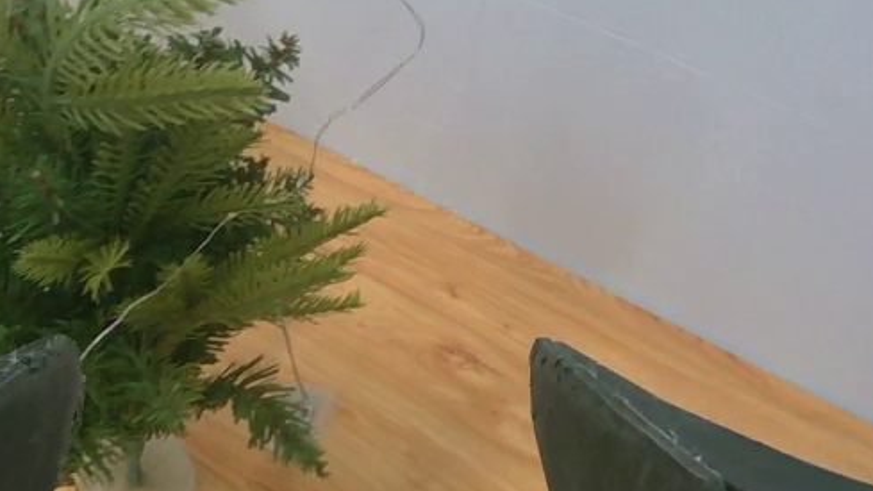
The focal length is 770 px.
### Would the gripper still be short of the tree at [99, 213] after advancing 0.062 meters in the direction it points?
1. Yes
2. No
1.

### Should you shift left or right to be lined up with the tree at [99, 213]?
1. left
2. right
1.

